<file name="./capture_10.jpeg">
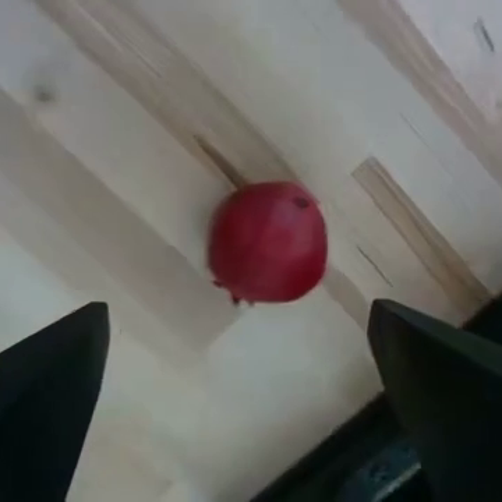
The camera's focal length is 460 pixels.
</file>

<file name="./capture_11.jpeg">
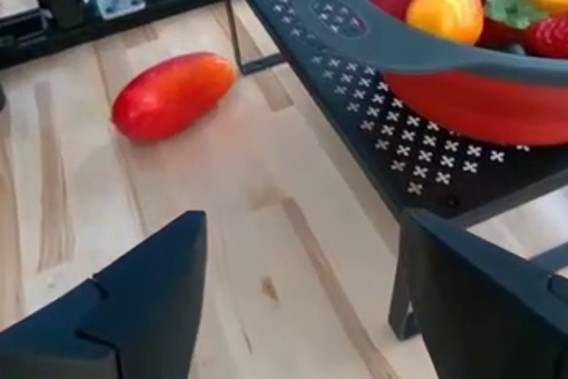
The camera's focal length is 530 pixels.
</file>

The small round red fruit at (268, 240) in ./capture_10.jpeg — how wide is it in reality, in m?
approximately 0.05 m
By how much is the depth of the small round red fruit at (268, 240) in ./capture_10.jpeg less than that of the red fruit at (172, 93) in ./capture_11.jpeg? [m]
0.30 m
